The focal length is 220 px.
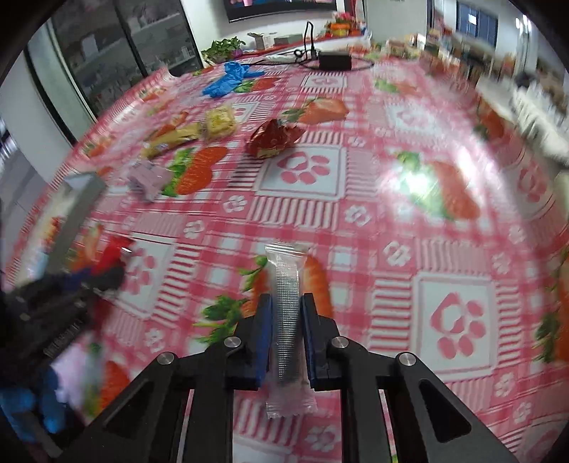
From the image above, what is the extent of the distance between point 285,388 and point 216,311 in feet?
0.22

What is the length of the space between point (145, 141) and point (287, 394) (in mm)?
396

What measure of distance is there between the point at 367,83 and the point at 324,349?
38.7cm

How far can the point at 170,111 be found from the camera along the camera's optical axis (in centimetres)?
33.8

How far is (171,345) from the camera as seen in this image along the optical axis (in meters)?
0.12

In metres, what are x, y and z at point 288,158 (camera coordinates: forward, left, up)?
(0.193, -0.002, 0.079)

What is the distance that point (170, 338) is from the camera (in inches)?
4.99

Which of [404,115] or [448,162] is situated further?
[404,115]

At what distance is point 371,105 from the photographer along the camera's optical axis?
23.3 cm

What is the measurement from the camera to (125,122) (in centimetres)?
38.9

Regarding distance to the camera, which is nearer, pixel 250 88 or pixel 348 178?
pixel 348 178

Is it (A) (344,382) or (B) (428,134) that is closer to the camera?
(A) (344,382)

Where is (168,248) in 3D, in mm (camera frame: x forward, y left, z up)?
(164, 99, -4)

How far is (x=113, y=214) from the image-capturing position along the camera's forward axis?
20.5 centimetres

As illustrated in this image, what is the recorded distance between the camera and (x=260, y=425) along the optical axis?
0.306ft

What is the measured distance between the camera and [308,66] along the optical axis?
35.0 cm

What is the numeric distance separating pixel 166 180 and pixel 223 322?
0.542ft

